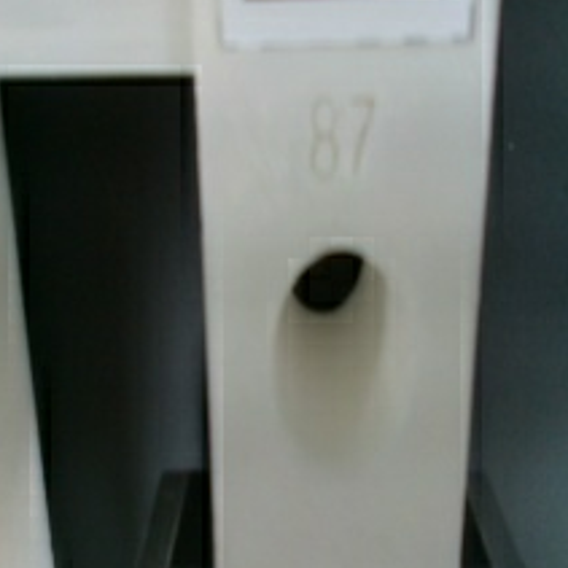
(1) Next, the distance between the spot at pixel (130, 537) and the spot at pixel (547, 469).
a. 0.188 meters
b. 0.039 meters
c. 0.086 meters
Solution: c
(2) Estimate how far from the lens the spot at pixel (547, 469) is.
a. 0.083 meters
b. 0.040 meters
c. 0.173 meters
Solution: a
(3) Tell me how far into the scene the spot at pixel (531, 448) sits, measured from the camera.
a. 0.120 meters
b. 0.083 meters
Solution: b
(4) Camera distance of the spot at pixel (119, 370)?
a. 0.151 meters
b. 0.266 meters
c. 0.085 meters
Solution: c
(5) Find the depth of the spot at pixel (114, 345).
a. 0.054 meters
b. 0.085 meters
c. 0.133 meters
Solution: b
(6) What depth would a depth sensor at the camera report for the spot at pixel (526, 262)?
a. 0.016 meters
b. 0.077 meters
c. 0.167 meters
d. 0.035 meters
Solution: b
